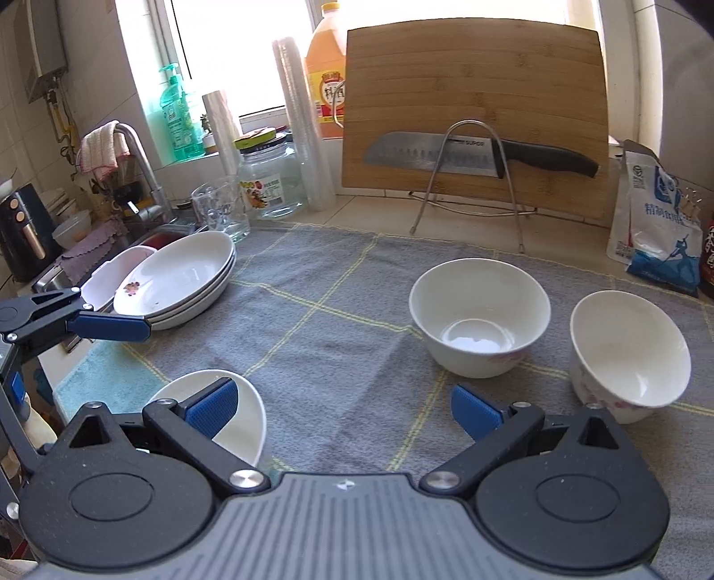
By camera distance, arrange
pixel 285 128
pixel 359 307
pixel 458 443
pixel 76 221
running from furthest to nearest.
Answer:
1. pixel 76 221
2. pixel 285 128
3. pixel 359 307
4. pixel 458 443

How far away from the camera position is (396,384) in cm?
24.9

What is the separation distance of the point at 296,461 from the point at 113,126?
0.759 meters

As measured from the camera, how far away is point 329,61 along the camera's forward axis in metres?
0.420

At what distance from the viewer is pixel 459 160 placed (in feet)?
1.145

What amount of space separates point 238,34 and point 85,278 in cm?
83.6

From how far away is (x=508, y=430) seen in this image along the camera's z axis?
0.234 feet

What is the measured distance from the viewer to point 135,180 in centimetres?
85.5

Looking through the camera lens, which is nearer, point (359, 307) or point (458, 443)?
point (458, 443)

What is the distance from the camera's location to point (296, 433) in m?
0.232

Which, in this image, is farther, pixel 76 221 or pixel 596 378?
pixel 76 221

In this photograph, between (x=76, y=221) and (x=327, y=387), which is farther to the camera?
(x=76, y=221)

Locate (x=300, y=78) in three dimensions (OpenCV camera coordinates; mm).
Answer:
(-65, -332, 398)

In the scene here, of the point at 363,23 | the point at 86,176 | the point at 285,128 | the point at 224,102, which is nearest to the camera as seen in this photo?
the point at 363,23

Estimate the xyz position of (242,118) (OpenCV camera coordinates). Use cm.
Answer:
(-25.6, -46.4, 70.0)

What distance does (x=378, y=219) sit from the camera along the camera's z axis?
1.530 ft

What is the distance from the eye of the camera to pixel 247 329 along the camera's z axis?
33.2 centimetres

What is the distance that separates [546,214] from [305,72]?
0.407 meters

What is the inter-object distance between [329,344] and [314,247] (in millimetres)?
176

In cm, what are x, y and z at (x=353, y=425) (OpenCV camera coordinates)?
(0.6, 8.6, 22.8)

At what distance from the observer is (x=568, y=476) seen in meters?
0.048

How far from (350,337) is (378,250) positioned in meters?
0.144

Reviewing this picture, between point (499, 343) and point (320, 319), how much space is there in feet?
0.558
